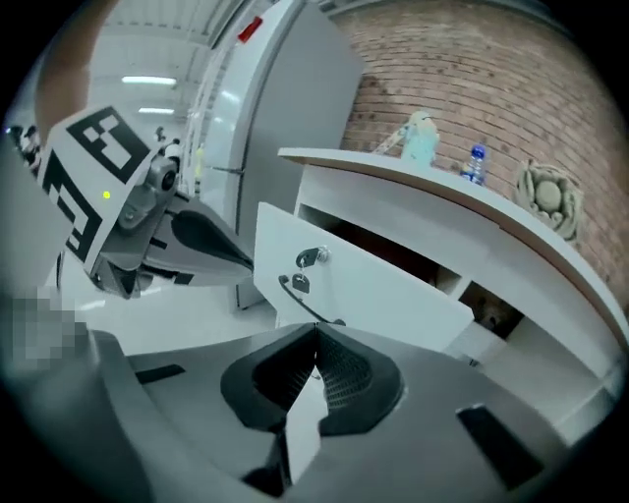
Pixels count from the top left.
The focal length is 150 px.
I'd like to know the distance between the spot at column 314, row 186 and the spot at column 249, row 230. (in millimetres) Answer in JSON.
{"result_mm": 399}

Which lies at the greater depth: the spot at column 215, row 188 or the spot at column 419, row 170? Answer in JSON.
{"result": "spot at column 215, row 188"}

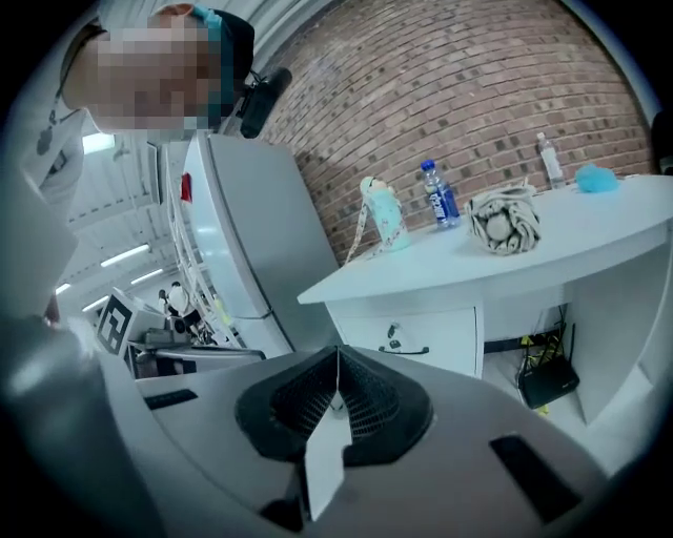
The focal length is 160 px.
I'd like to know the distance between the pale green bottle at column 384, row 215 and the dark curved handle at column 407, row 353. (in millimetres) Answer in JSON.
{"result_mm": 333}

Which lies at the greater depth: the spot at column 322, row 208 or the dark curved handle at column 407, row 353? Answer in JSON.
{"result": "spot at column 322, row 208"}

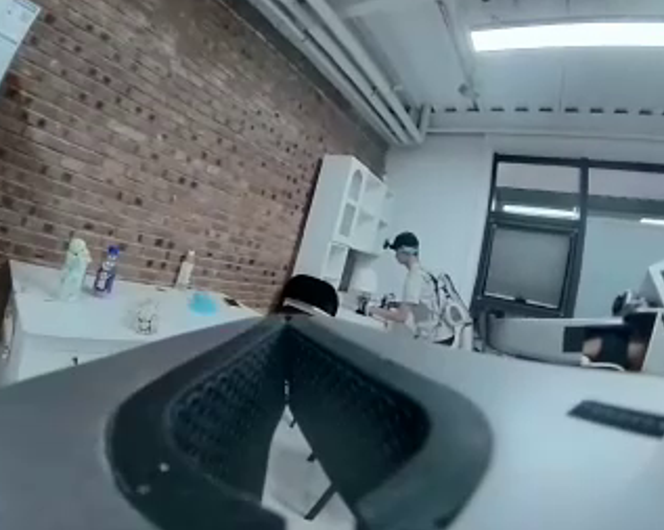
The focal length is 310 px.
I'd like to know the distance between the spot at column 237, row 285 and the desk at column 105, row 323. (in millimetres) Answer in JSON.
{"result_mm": 1163}

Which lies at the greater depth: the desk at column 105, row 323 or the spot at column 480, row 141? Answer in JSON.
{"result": "spot at column 480, row 141"}

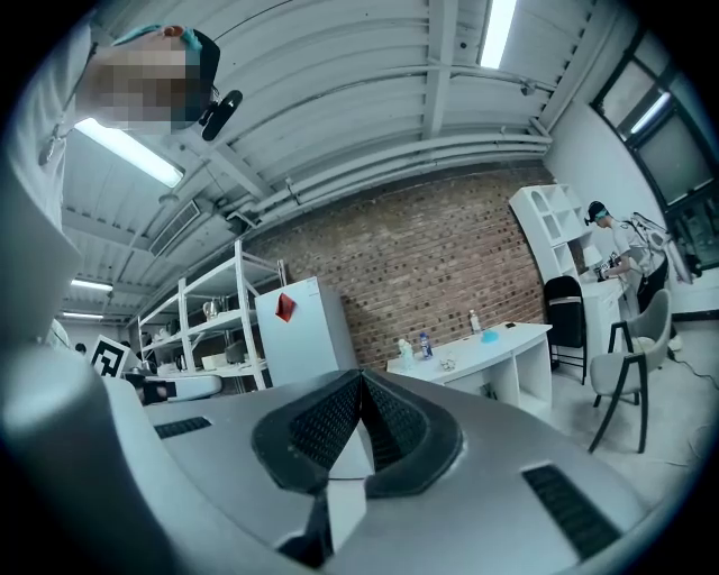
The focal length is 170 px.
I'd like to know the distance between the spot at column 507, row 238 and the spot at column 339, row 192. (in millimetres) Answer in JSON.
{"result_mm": 1824}

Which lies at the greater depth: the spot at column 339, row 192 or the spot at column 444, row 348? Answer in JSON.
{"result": "spot at column 339, row 192"}

